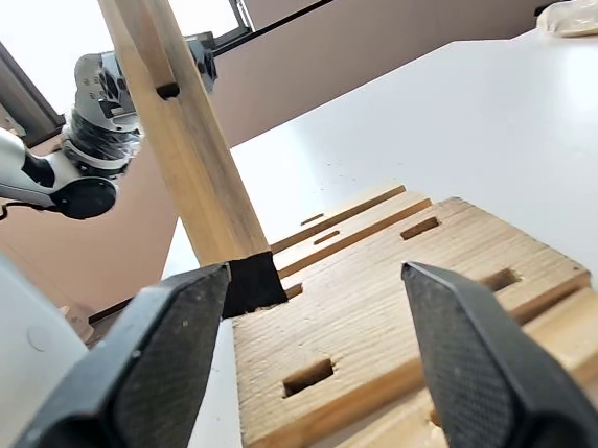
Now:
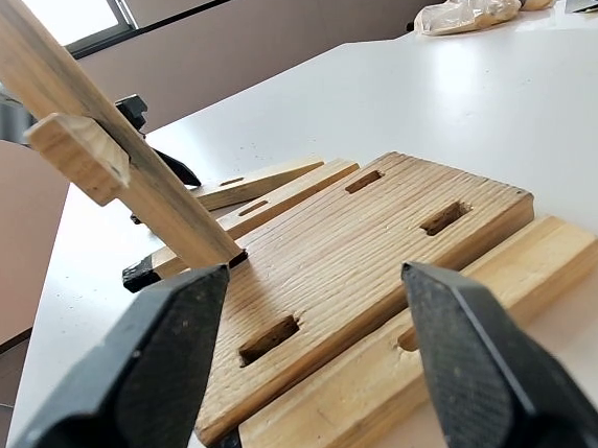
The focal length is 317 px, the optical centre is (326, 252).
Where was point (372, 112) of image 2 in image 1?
[464, 135]
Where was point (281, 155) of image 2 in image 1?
[364, 176]
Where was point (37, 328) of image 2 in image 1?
hidden
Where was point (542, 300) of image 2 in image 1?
hidden
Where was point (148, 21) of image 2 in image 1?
[264, 23]
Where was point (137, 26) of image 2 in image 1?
[254, 29]
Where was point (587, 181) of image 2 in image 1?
out of view
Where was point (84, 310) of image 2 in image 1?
hidden
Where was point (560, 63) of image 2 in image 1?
out of view
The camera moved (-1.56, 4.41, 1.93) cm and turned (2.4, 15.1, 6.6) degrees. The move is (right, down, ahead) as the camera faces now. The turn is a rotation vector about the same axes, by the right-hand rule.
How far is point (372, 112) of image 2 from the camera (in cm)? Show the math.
Same point in image 1: (464, 135)
Lens distortion: small
With the camera's turn undone = (464, 135) rotated by (-2.4, -15.1, -6.6) degrees = (360, 148)
Shift in y = 148 - 112 = 36 px
Pixels from centre = 148 - 252 = -104 px
Depth = (focal length * move down - pixels from centre * move ahead) / shift = (317 * 4.41 - (-104) * 1.93) / 36 = (1397.97 - (-200.72)) / 36 = 1598.69 / 36 = 44.4 cm
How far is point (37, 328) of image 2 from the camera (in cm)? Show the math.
Same point in image 1: hidden, so can't triangulate
Depth ≈ 28.3 cm
